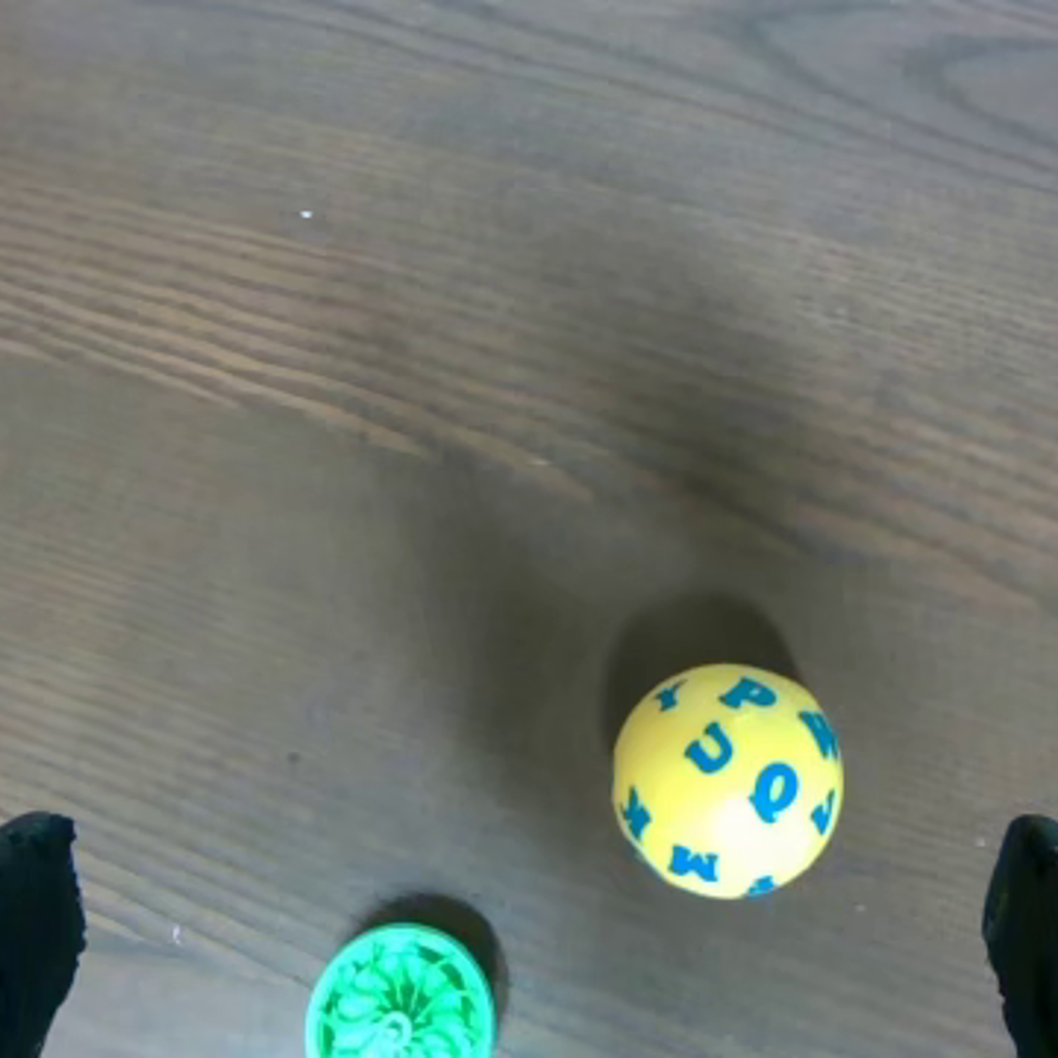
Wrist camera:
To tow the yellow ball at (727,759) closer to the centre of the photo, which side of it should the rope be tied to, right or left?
left
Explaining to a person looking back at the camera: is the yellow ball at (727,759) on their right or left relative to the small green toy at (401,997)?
left
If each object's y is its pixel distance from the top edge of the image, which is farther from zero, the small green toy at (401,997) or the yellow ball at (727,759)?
the small green toy
